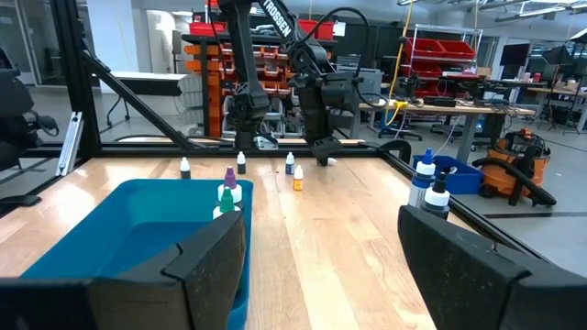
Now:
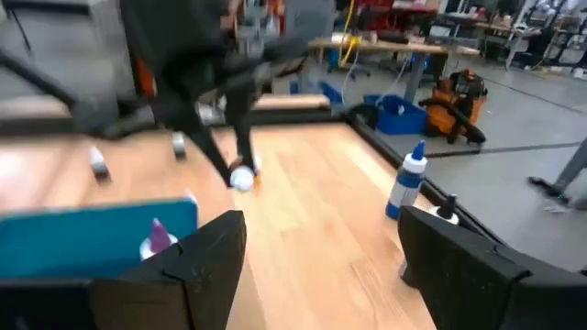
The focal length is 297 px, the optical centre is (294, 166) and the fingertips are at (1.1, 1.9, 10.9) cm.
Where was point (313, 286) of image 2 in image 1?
[335, 251]
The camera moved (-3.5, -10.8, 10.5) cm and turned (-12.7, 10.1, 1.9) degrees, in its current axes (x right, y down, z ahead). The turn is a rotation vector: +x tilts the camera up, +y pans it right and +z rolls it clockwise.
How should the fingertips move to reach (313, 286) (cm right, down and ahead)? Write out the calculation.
Same point in image 1: (335, 251)
Lens distortion: small
Corrected for the turn = (335, 251) rotated by (12.7, -10.1, -1.9) degrees = (283, 182)
Disparity in y = 182 - 286 = -104 px
Pixels from centre = 182 - 166 = 16 px
Depth = (focal length * move down - pixels from centre * move ahead) / disparity = (297 * (-10.8) - 16 * 10.5) / (-104) = (-3207.6 - 168) / (-104) = -3375.6 / (-104) = 32.5 cm
Right of the camera = (x - centre x) * depth / focal length = (313 - 294) * 32.5 / 297 = 2.1 cm
Down from the camera = (y - centre y) * depth / focal length = (286 - 166) * 32.5 / 297 = 13.1 cm
Offset = (right, down, depth) - fingertips = (2.1, 13.1, 32.5) - (1.1, 1.9, 10.9) = (1.0, 11.2, 21.6) cm
If I closed now, would that point be between the fingertips? no
